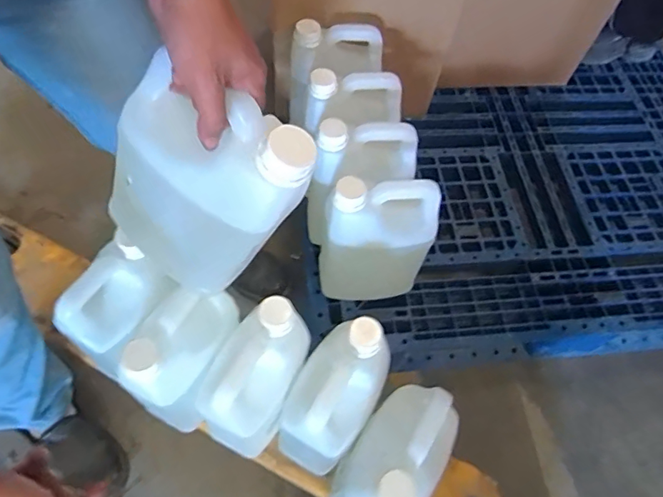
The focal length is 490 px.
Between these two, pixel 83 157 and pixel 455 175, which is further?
pixel 83 157

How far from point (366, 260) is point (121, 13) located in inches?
19.89

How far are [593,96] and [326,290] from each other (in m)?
0.85

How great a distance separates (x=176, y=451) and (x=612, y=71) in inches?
52.21

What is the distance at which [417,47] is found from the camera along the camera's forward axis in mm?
960

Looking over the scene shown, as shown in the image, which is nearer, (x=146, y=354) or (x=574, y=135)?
(x=146, y=354)

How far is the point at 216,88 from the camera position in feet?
1.20

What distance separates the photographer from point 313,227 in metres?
0.92

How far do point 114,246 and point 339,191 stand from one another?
0.32 m

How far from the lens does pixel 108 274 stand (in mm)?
661

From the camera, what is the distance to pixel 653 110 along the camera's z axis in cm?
115.5

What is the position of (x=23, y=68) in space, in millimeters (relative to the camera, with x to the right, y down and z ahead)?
(-329, -192, 521)

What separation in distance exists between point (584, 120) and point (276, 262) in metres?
0.82

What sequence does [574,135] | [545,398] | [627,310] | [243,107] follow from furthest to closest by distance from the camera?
[574,135], [545,398], [627,310], [243,107]

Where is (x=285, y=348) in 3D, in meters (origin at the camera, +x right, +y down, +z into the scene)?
(-0.062, 0.135, 0.661)

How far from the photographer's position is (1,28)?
474 millimetres

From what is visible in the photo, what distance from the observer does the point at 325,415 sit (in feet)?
2.06

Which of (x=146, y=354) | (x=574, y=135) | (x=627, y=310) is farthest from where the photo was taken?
(x=574, y=135)

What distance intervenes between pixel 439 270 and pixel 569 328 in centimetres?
25.6

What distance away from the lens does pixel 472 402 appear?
1017 millimetres

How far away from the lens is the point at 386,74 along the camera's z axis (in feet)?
2.68

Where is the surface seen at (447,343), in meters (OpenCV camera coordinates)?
(0.218, 0.177, 0.912)

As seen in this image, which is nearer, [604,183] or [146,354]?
[146,354]
